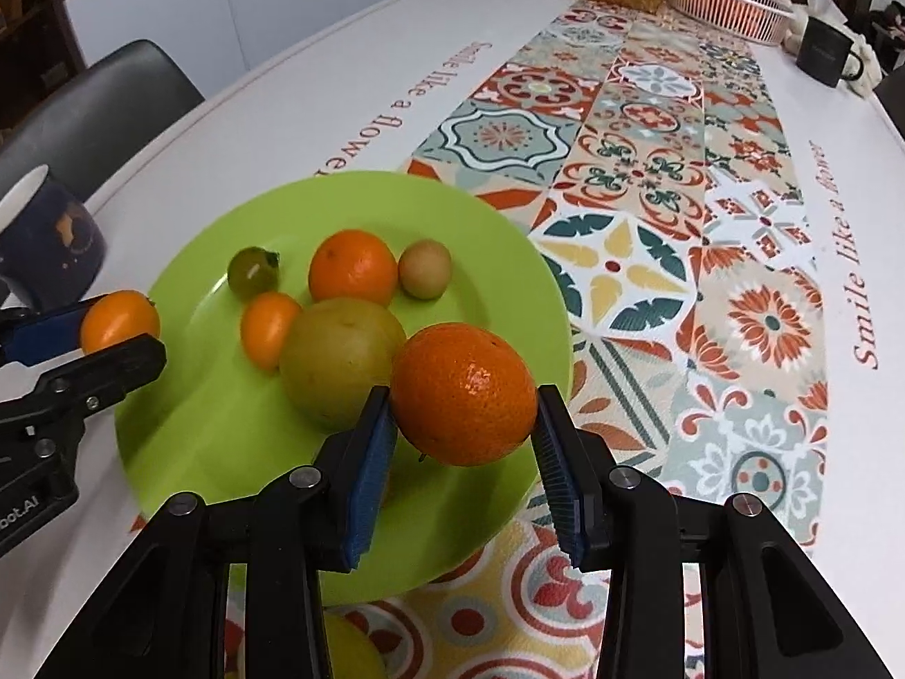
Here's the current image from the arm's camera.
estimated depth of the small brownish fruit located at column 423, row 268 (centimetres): 18.5
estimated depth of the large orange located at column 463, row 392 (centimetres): 9.3
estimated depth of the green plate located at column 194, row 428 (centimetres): 15.5
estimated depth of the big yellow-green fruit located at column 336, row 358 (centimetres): 13.4
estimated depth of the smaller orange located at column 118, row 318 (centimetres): 11.8
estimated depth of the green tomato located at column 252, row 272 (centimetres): 18.7
